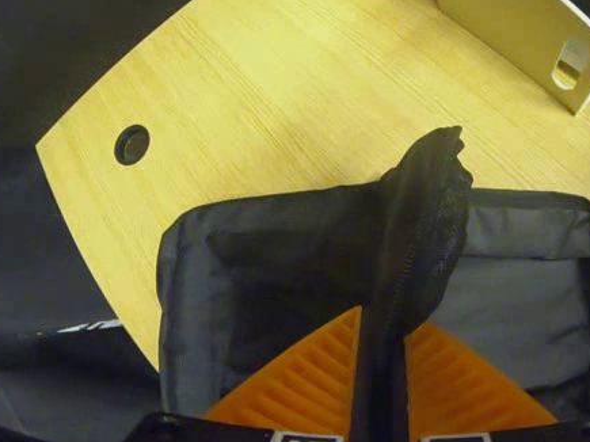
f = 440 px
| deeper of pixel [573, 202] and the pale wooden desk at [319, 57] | the pale wooden desk at [319, 57] |
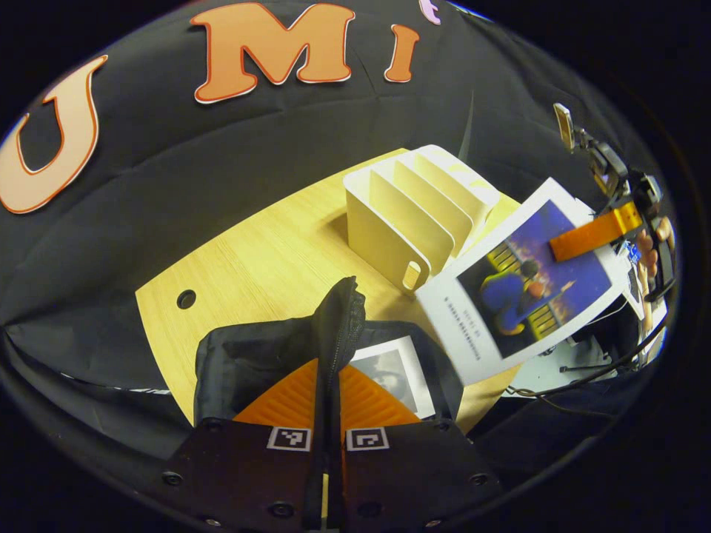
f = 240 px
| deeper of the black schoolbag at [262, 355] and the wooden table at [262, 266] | the wooden table |
